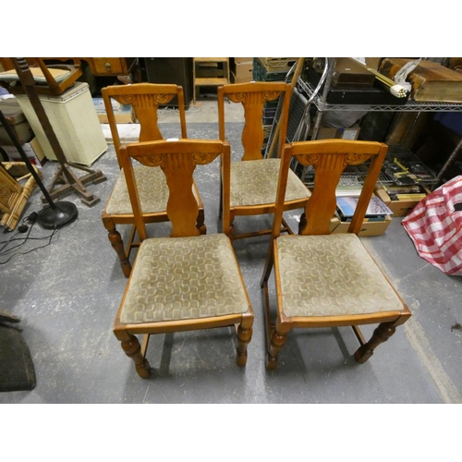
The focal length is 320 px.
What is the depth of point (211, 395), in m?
1.27
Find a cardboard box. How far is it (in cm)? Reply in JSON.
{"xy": [365, 226], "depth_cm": 188.1}
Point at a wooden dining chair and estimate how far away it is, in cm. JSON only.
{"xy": [180, 260], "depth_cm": 121.6}
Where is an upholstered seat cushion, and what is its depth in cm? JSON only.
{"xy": [184, 280], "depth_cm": 115.1}
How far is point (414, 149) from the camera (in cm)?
237.0
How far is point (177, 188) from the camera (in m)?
1.19
